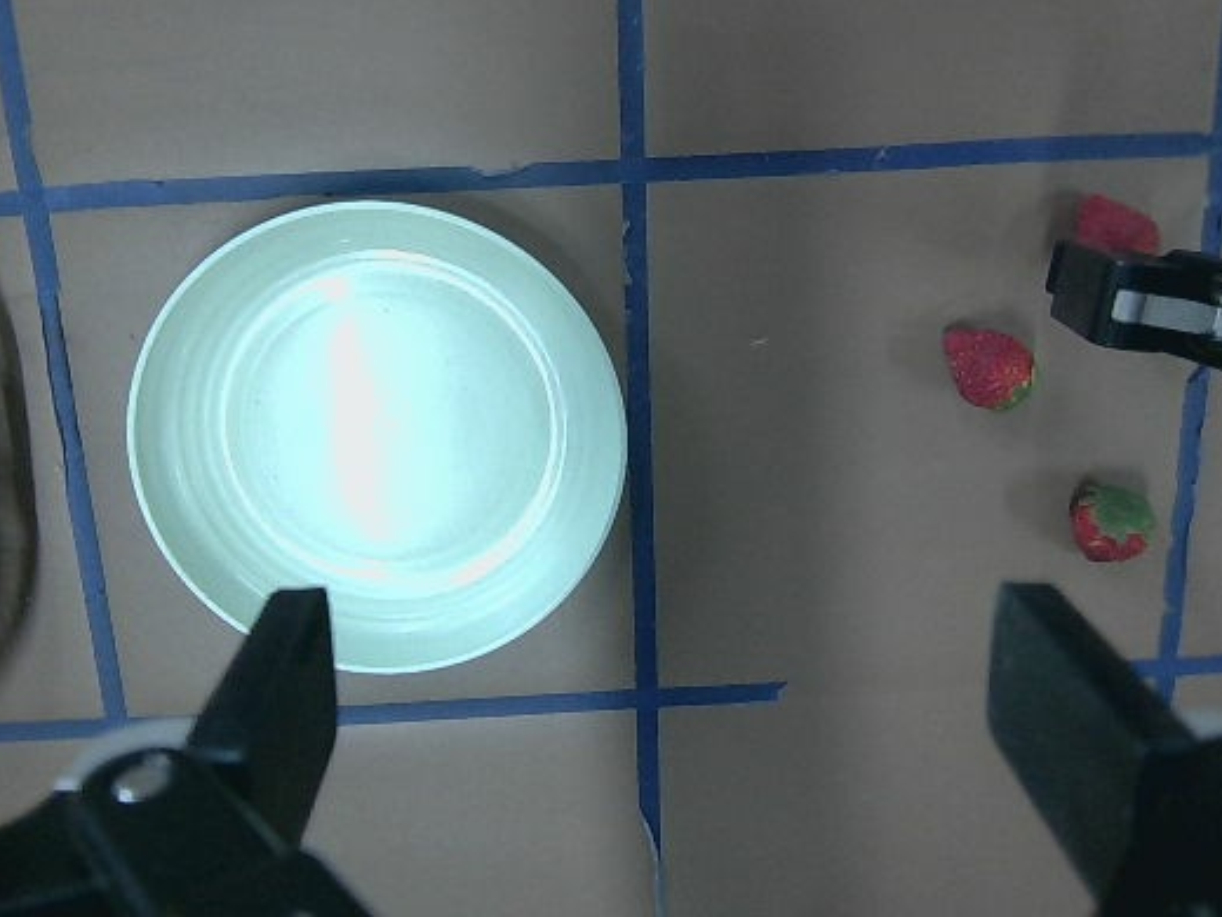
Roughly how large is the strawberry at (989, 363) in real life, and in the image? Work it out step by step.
True size ≈ 3.2 cm
Edge pixels: (989, 330), (989, 410)
Apparent size = 410 − 330 = 80 px
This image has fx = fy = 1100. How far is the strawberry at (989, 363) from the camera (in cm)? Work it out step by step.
Distance = focal length × true size / apparent size = 1100 × 3.2 / 80 = 44.0 cm
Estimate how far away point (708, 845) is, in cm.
51.9
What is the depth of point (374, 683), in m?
0.492
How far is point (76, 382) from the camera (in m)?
0.454
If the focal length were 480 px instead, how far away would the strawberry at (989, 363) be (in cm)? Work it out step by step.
Distance = focal length × true size / apparent size = 480 × 3.2 / 80 = 19.2 cm
